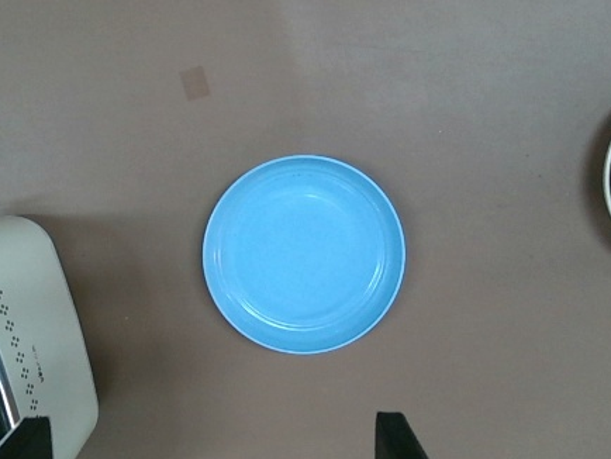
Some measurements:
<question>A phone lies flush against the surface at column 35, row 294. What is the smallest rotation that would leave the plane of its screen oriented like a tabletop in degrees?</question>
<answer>Approximately 89°</answer>
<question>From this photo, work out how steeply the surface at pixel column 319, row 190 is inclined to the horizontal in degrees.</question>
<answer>Approximately 9°</answer>
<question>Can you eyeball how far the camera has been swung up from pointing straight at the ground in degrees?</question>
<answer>Approximately 9°</answer>
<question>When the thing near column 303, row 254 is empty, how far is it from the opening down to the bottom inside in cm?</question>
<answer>Approximately 1.3 cm</answer>
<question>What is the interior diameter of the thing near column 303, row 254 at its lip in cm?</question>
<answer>Approximately 18.5 cm</answer>
